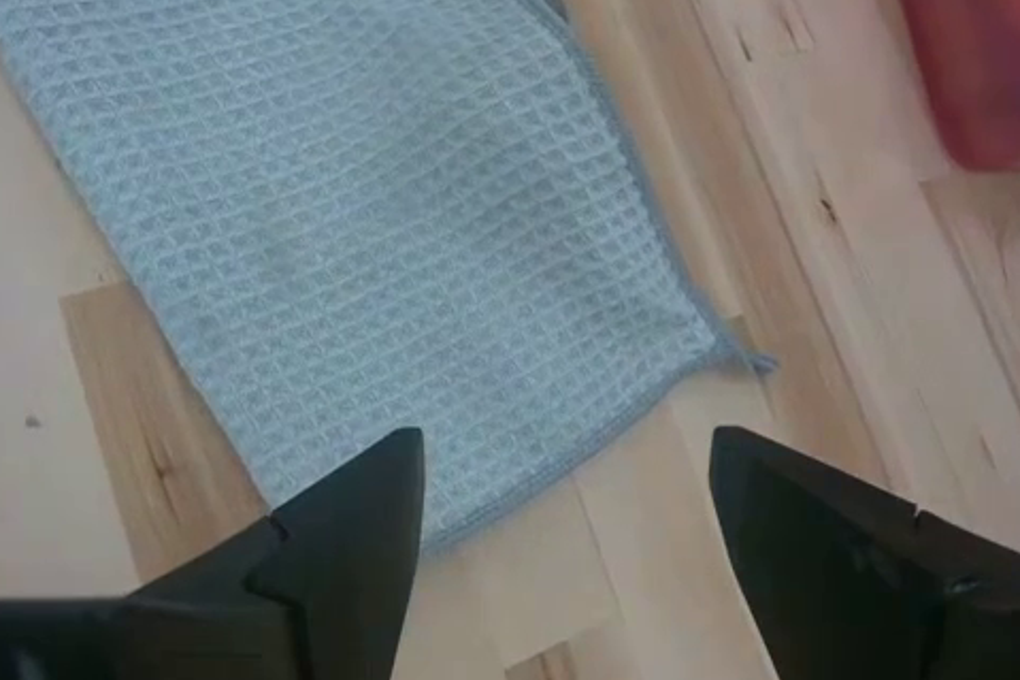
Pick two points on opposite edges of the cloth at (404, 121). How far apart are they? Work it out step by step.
Real size ≈ 18.2 cm
Edge pixels: (137, 282), (564, 25)
Size in the image = sqrt((564 - 137)^2 + (282 - 25)^2) = 498 px
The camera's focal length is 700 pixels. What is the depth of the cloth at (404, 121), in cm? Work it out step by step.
Distance from the camera = focal length * real size / size in the image = 700 * 18.2 / 498 = 25.6 cm
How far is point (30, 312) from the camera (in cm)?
20.4
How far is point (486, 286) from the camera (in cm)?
24.1
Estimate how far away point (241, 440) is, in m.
0.21
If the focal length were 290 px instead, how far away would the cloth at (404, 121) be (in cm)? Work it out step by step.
Distance from the camera = focal length * real size / size in the image = 290 * 18.2 / 498 = 10.6 cm
